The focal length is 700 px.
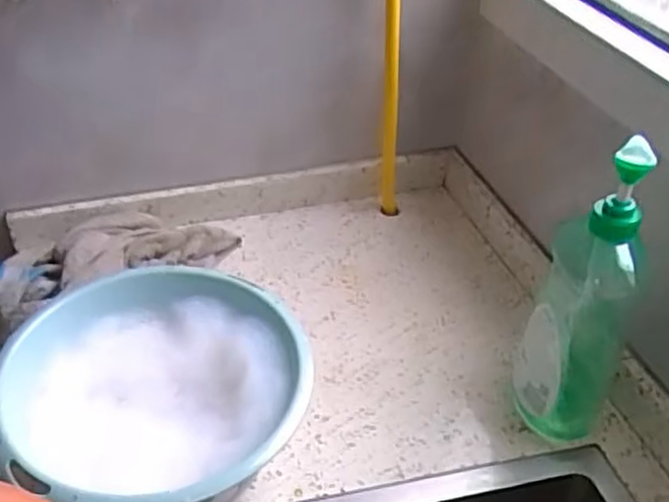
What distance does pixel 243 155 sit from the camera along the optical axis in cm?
92.6

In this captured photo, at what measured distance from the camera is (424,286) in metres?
0.86

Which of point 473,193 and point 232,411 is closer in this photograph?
point 232,411

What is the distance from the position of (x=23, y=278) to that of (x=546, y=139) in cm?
64.6

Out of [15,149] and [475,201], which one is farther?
[475,201]

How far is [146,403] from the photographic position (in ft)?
2.00

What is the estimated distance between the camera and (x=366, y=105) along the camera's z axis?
0.96 m

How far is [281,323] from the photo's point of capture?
636 millimetres

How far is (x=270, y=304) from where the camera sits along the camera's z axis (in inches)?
25.71

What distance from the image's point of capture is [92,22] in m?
0.72

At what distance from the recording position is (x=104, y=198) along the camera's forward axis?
34.56 inches

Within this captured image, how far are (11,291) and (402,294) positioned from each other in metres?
0.46

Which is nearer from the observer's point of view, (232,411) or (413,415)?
(232,411)

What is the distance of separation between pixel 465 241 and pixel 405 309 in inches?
6.80

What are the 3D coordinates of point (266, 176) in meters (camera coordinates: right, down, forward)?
(-0.094, -0.100, 0.949)

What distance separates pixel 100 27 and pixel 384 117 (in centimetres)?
39.5

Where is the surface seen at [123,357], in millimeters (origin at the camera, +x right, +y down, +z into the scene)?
(-200, 100, 643)

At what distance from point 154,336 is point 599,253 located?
0.40 m

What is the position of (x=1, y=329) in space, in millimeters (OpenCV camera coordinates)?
(-381, 90, 762)

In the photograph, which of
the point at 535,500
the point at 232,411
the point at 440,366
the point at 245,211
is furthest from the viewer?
the point at 245,211

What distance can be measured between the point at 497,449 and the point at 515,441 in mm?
20

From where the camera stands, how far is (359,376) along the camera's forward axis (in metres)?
0.74

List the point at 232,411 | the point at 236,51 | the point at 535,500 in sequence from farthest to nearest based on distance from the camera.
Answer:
1. the point at 236,51
2. the point at 535,500
3. the point at 232,411
